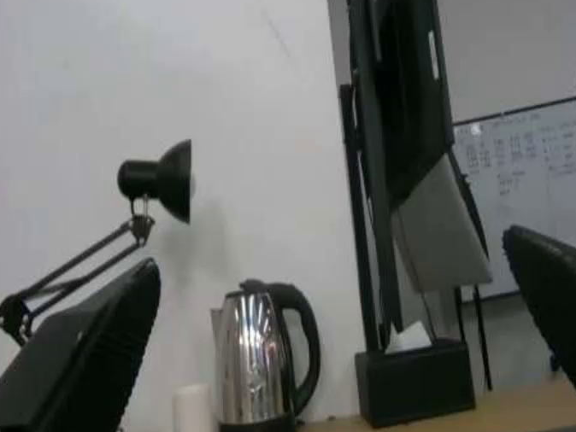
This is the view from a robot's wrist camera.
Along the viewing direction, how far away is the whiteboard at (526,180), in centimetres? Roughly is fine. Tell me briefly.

The whiteboard at (526,180) lies at roughly 265 cm from the camera.

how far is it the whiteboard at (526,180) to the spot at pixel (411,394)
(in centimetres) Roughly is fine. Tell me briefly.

As the crow flies, the whiteboard at (526,180) to the spot at pixel (411,394) is 234 cm.

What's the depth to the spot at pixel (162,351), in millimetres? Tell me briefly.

The depth of the spot at pixel (162,351) is 922 mm.

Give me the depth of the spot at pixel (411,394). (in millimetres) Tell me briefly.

The distance between the lens and the spot at pixel (411,394) is 762 mm.

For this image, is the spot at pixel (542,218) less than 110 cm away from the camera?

no

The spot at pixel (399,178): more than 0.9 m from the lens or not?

yes

